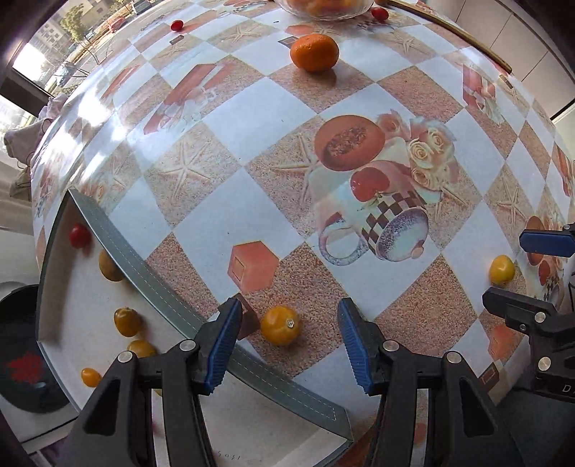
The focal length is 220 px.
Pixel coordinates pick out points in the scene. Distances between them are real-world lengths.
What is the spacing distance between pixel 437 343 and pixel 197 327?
0.154 metres

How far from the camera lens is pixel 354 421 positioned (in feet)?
0.376

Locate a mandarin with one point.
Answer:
(314, 51)

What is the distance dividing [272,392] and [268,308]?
50 millimetres

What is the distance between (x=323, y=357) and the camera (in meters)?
0.123

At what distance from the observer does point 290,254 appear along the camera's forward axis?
5.14 inches

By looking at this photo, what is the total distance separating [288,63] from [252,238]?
158 mm

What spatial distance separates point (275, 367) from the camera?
0.125m

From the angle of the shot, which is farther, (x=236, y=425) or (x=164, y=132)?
(x=164, y=132)

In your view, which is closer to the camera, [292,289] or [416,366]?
[416,366]

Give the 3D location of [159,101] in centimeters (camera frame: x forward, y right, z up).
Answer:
(15.6, -12.8, 14.2)

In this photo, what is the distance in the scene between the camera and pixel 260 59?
150 mm

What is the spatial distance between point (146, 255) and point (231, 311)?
9.2 centimetres

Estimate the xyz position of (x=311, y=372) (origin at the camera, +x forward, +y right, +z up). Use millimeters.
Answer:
(122, 14, -79)

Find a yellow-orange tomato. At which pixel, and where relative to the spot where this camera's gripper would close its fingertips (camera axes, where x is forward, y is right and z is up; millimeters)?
(280, 325), offset (-21, -4, -6)

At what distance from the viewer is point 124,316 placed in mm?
116

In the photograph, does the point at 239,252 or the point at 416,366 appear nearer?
the point at 416,366

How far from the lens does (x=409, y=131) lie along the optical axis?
13.1 centimetres

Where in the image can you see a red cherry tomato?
[80,235]

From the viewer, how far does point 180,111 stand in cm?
15.1
